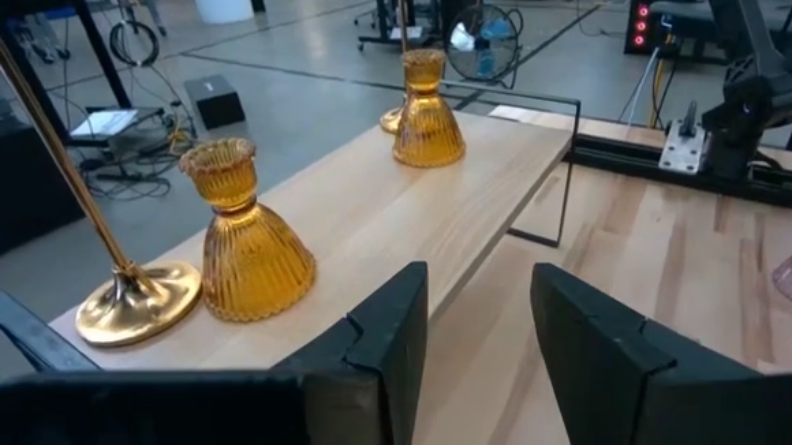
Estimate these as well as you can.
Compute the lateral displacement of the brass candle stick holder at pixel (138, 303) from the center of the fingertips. 18.4 cm to the left.
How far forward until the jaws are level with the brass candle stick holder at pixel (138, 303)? 12.0 cm.
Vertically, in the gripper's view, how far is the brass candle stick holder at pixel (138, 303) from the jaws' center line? 8.5 cm down.
